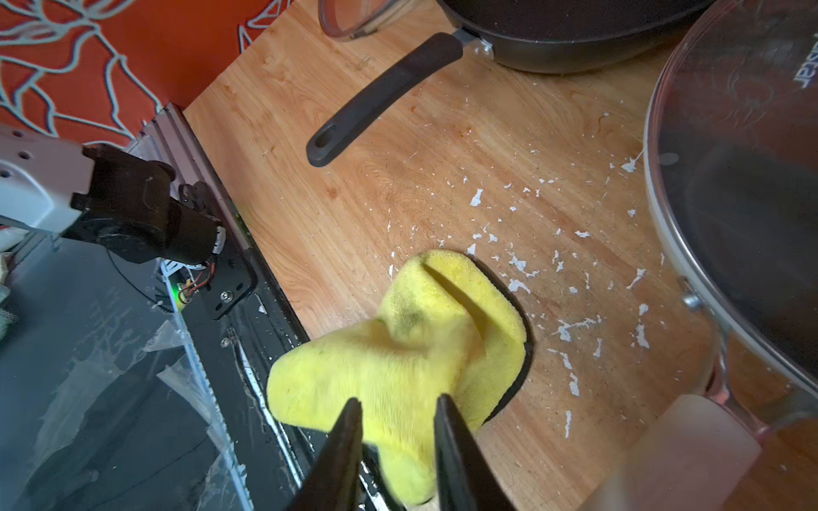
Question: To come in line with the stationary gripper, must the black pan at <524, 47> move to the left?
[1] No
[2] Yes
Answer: 2

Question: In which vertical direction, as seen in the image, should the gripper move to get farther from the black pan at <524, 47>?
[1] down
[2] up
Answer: 1

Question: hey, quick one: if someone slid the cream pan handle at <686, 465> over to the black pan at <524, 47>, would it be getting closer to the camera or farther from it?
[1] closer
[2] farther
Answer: 2

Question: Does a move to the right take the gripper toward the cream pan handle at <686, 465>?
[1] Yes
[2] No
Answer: 1

